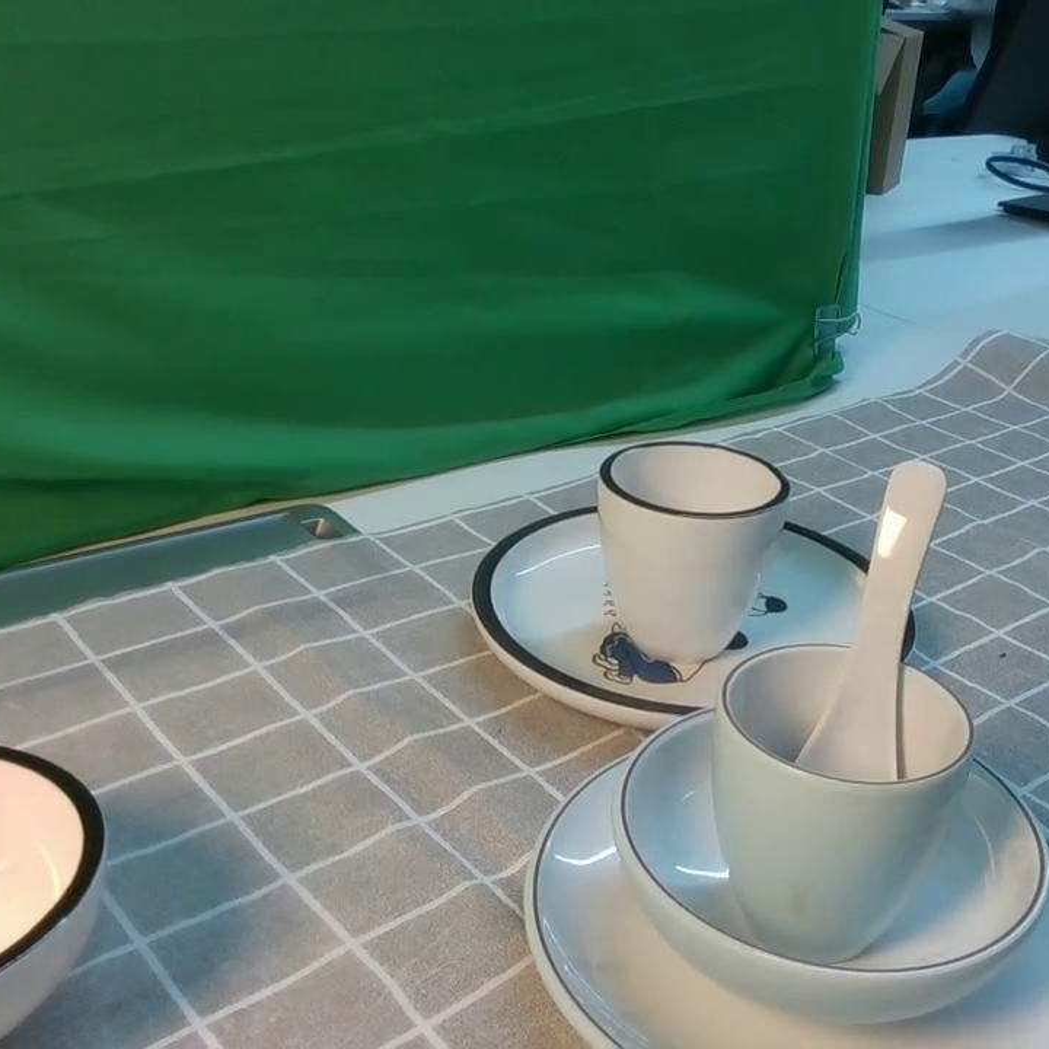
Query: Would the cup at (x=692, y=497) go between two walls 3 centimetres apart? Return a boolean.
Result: False
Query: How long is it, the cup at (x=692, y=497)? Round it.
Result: 9 centimetres
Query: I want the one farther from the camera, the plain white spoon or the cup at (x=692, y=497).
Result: The cup
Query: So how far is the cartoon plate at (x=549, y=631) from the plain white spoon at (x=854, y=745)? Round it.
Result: 20 centimetres
